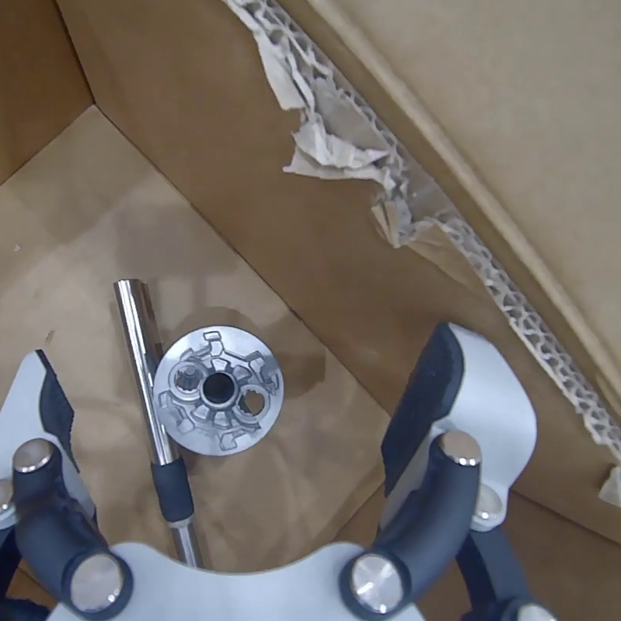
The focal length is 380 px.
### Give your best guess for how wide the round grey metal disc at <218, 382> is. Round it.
A grasp on the round grey metal disc at <218, 382> requires a jaw opening of about 6 centimeters.

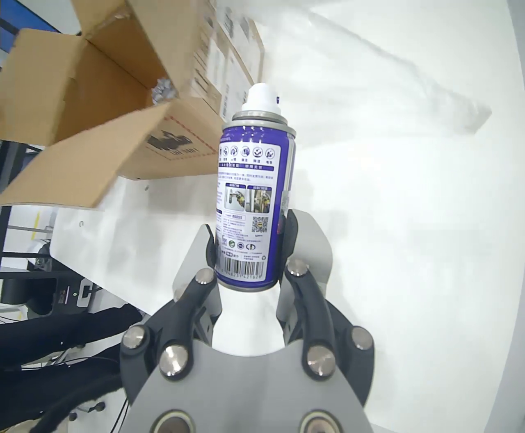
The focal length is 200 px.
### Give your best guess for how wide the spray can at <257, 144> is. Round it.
A grasp on the spray can at <257, 144> requires a jaw opening of about 4 centimeters.

